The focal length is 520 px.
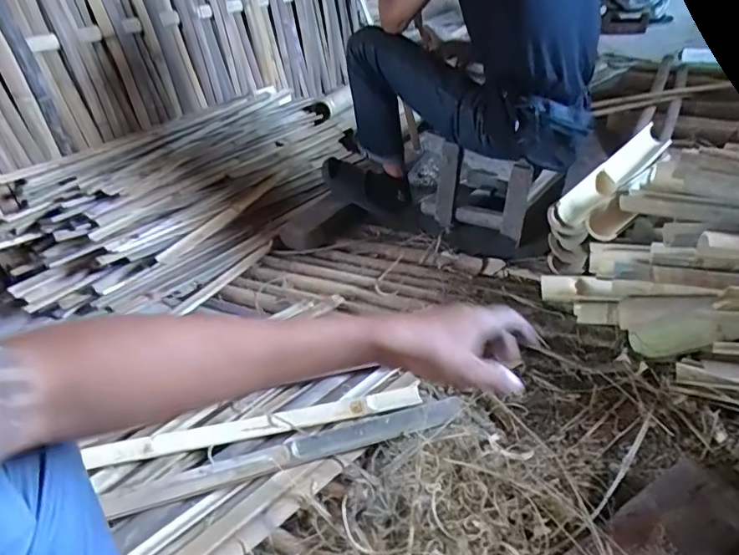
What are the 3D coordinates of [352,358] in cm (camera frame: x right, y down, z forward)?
(-1.5, 6.9, 44.2)

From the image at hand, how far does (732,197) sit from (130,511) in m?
1.239

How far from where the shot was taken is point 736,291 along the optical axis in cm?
96.6

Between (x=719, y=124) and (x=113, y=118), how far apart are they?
2195 millimetres

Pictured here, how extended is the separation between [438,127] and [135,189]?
88.9 cm

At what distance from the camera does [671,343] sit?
104.8cm

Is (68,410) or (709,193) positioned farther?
(709,193)

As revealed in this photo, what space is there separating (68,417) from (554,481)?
0.745 metres

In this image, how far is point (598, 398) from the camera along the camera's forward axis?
1002 millimetres

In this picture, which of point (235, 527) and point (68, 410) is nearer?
point (68, 410)

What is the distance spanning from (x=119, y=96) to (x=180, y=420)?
3.420ft

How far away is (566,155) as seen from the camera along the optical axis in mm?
1307

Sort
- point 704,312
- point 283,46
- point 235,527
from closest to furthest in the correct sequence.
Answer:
1. point 235,527
2. point 704,312
3. point 283,46

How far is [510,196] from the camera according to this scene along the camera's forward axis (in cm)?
139.7

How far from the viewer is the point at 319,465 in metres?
0.900

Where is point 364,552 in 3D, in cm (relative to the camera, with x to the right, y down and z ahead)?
(-0.7, 41.6, 78.2)

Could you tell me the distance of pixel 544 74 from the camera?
1.257 meters

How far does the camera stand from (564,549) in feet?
2.368

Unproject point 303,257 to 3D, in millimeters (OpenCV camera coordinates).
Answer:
(-194, -58, 1531)

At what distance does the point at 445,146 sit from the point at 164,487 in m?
1.123

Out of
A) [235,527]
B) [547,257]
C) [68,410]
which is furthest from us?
[547,257]

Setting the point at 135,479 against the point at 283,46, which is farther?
the point at 283,46

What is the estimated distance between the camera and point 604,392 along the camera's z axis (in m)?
1.010
